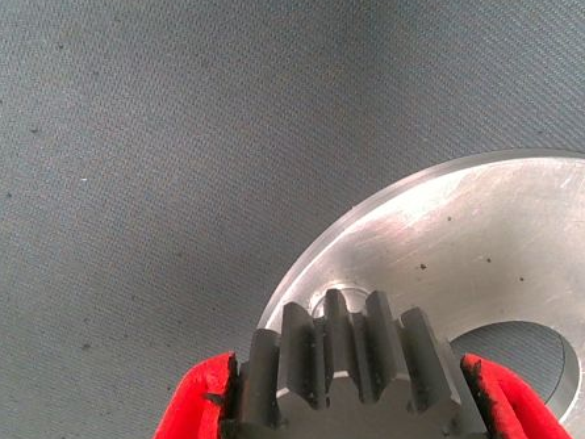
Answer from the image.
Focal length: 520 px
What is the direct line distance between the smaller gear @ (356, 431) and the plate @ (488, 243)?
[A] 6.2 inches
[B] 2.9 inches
B

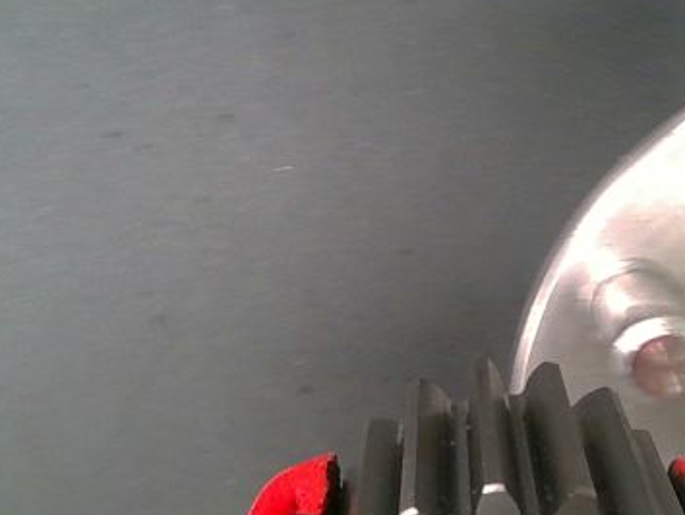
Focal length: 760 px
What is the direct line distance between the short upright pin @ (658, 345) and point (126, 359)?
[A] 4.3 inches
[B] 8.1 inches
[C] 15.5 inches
A

